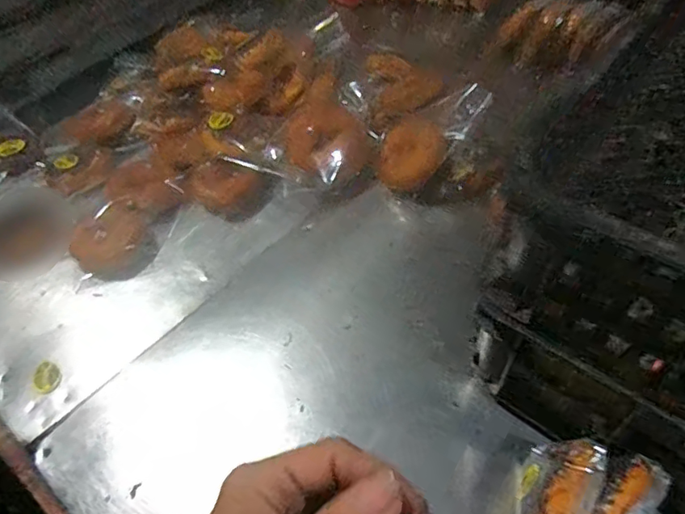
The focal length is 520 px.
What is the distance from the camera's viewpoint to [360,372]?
0.569 m

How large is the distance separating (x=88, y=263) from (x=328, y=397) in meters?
0.346

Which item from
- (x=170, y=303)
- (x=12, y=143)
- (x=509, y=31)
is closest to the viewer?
(x=170, y=303)

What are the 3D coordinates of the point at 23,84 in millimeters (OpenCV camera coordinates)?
(-560, -303, 915)

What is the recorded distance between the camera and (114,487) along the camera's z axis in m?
0.502

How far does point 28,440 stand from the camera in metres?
0.530

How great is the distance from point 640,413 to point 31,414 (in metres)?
0.601

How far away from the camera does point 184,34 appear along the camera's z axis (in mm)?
1010

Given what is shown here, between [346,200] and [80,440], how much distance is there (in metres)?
0.433

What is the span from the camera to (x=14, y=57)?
88.6 centimetres

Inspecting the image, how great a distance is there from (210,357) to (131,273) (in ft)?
0.542

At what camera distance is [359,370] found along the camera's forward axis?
0.570 metres

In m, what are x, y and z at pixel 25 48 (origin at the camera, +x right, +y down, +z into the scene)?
(-0.540, -0.355, 0.887)

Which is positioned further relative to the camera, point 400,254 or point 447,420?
point 400,254

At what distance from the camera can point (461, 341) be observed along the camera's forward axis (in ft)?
1.829

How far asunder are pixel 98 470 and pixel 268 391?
0.589 feet

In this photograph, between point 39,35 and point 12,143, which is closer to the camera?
point 12,143

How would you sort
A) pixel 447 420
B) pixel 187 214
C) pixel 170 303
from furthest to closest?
1. pixel 187 214
2. pixel 170 303
3. pixel 447 420

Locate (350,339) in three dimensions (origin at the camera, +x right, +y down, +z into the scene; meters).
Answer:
(0.010, 0.094, 0.588)

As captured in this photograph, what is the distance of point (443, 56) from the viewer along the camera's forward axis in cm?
109.0

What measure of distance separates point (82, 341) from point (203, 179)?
259 millimetres

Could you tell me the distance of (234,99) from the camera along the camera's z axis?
743 millimetres

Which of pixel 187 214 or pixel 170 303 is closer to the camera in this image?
pixel 170 303
